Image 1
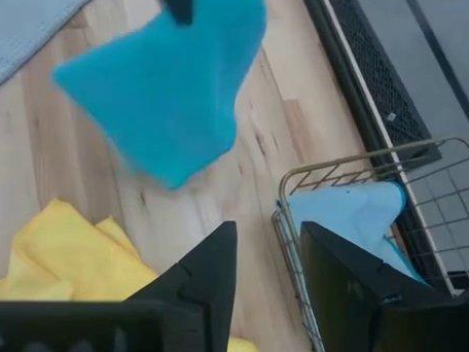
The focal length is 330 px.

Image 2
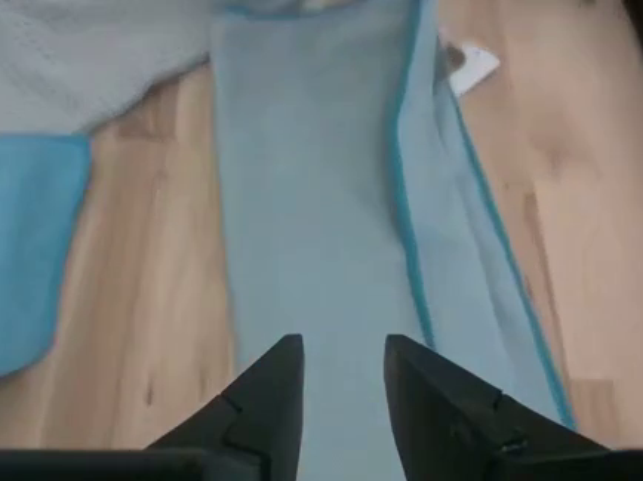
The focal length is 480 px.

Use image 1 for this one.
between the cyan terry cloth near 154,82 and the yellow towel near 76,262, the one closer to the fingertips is the cyan terry cloth.
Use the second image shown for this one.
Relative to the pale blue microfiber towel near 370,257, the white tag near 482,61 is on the right in the image.
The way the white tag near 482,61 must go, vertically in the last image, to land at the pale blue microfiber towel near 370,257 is down.
